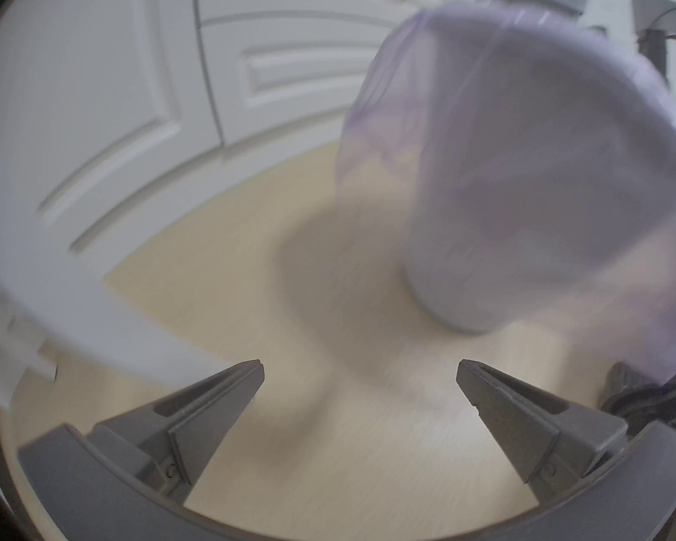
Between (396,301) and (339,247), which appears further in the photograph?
(339,247)

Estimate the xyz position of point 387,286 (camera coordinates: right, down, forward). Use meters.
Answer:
(0.057, 0.019, 0.246)

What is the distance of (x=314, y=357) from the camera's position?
20.3 cm

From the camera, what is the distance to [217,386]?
2.70 inches

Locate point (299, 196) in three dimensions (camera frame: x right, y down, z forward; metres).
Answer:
(-0.065, -0.119, 0.338)

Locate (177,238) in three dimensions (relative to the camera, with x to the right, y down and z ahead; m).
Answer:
(-0.250, -0.046, 0.292)

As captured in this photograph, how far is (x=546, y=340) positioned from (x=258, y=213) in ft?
1.46

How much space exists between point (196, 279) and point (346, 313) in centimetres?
19.6

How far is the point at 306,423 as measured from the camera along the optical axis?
17.0 centimetres

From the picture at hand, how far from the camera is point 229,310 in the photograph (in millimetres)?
231

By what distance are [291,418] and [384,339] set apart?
0.385 ft

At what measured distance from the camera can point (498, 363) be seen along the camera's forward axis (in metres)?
0.19

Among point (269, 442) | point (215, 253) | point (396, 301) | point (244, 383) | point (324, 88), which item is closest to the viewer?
point (244, 383)

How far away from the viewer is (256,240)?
0.29 metres

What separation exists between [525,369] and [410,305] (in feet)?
0.52

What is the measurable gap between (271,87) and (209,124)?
0.12m

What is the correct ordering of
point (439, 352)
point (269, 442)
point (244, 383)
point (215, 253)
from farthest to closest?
1. point (215, 253)
2. point (439, 352)
3. point (269, 442)
4. point (244, 383)

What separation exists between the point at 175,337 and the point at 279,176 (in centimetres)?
30.5

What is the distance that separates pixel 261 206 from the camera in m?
0.33

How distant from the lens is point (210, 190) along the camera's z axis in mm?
328

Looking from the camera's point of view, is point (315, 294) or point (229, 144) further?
point (229, 144)

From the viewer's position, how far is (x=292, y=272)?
0.26 meters
